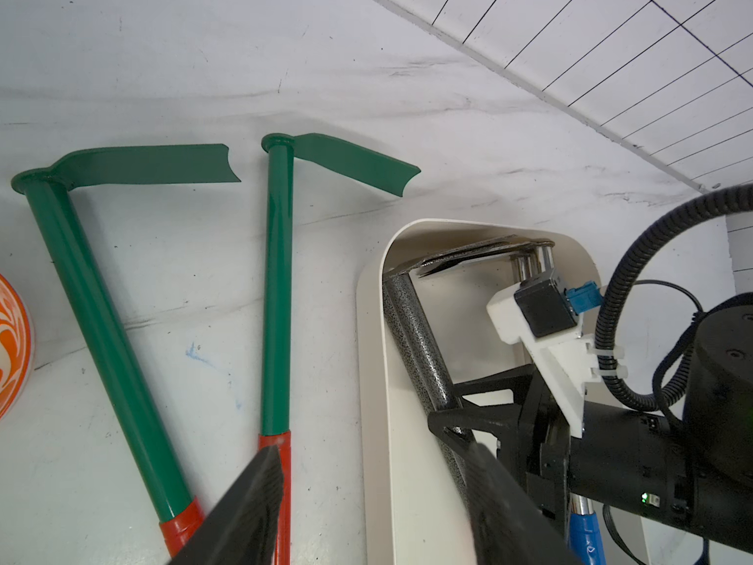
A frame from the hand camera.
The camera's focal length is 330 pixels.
(1) Please give the horizontal and the vertical move that line up the jaws with the green shaft at (50, 204). I need it in centimeters. Count right and down as positive.
Solution: (-20.2, -2.7)
(2) how far forward along the tool axis is the green shaft at (50, 204) relative to the finger tips
I need it in centimeters.
Solution: 14.9
